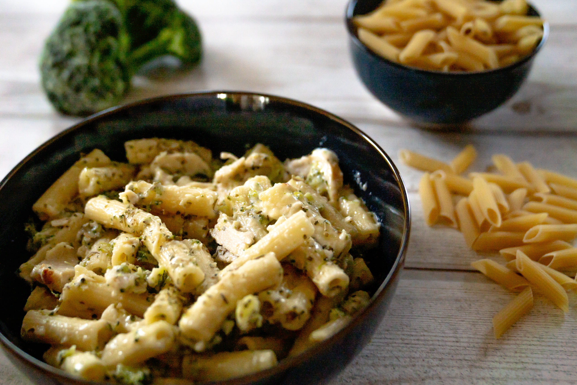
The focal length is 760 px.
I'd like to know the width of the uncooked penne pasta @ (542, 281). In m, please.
0.011
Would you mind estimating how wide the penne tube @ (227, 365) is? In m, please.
0.013
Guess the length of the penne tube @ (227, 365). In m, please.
0.047
